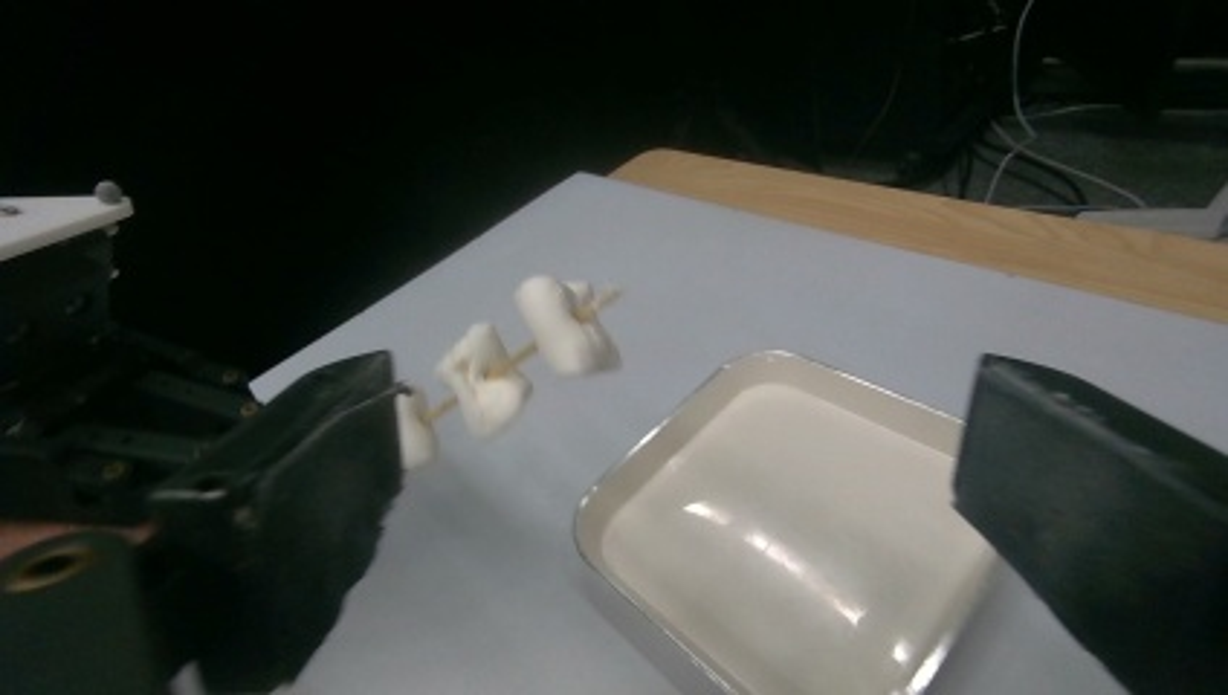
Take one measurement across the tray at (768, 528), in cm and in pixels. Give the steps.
Physical size: about 15.2 cm
Edge pixels: (681, 408), (945, 651)
Apparent size = sqrt((945 - 681)^2 + (651 - 408)^2) = 359 px
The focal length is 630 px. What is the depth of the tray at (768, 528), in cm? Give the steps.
Distance = focal length * physical size / apparent size = 630 * 15.2 / 359 = 26.7 cm
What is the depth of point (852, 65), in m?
1.394
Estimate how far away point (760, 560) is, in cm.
26.4
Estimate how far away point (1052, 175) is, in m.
1.395
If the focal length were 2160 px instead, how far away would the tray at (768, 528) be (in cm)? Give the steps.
Distance = focal length * physical size / apparent size = 2160 * 15.2 / 359 = 91.5 cm
